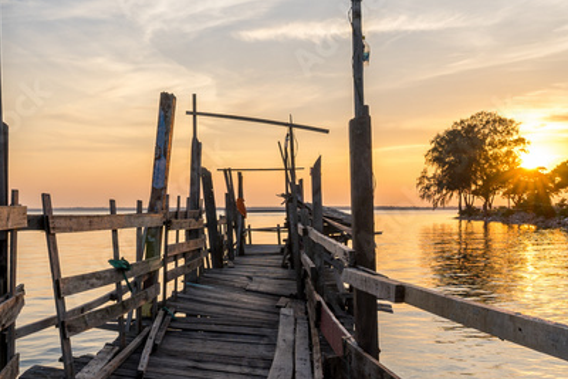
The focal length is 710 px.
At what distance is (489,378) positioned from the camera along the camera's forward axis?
39.6 ft

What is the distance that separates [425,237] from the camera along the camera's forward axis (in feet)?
218

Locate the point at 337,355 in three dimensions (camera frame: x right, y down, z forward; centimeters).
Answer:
(45, 142, 598)

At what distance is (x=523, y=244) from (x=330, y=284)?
34763mm

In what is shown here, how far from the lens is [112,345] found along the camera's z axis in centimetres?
861

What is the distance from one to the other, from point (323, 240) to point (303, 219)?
33.1 ft

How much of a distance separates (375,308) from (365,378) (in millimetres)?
665

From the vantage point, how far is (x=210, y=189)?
65.3 ft

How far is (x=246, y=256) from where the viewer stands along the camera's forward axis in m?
25.0

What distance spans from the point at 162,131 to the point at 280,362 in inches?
229

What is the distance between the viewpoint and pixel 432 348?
15.0 meters

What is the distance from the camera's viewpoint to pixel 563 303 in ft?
64.5

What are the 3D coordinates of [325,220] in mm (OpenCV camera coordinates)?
(1437, 1124, 24515)

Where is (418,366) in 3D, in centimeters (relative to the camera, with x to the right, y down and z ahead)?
(253, 338, 1333)

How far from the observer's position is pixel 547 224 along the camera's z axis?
7282 centimetres

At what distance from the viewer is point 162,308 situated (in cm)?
1035
